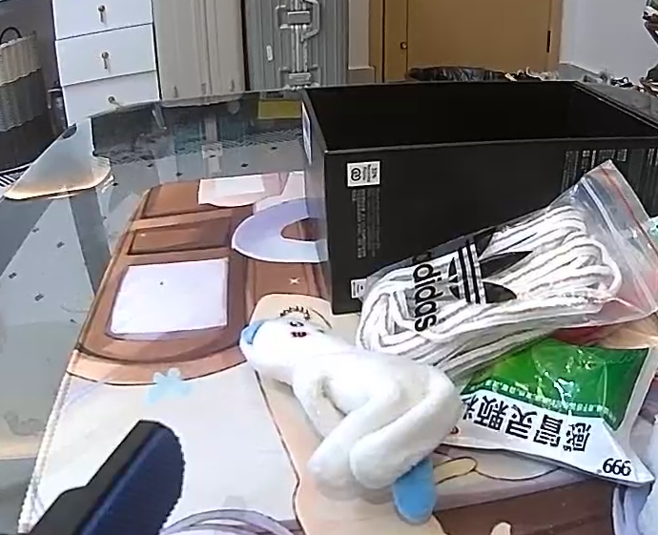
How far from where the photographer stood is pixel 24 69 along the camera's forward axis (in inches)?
63.39

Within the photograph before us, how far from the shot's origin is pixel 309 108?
10.06 inches

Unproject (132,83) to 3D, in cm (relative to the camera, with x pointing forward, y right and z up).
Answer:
(163.9, -60.8, 54.0)

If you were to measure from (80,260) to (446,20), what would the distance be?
2.201m

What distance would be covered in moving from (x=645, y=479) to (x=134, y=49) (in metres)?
1.746

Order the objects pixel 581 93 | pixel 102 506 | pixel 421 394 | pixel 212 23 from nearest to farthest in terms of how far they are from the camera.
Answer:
pixel 102 506 < pixel 421 394 < pixel 581 93 < pixel 212 23

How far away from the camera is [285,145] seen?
458mm

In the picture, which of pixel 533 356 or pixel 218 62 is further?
pixel 218 62

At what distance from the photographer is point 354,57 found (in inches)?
86.03

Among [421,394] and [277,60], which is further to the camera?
[277,60]

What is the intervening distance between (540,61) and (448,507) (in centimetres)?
253.4

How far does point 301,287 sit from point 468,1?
2252mm

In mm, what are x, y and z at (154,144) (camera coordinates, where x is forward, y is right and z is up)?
(465, -146, 100)

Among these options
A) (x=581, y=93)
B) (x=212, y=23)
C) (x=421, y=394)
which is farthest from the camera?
(x=212, y=23)

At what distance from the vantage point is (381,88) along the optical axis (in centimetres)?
29.3

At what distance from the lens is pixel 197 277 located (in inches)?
10.41

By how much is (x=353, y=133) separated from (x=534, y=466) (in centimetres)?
19.9

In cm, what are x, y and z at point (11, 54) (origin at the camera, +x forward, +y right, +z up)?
(155.1, -101.4, 63.7)

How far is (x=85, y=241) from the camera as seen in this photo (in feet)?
1.025

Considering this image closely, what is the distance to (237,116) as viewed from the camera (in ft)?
1.729

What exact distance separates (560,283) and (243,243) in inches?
6.57

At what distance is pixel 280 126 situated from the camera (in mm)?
510

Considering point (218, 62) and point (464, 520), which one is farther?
point (218, 62)
